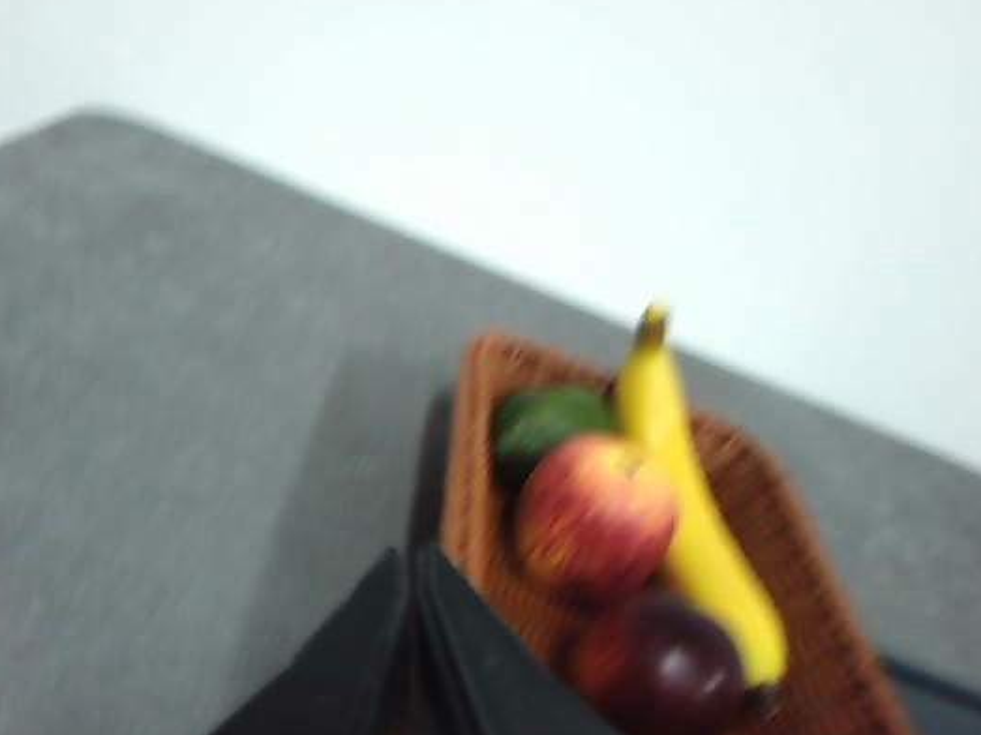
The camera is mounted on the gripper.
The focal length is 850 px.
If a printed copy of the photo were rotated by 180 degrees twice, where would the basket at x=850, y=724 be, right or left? Right
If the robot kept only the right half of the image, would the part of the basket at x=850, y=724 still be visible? Yes
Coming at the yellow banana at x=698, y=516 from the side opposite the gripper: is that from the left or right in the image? Right
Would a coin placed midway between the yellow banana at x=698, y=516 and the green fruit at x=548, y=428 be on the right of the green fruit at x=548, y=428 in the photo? Yes
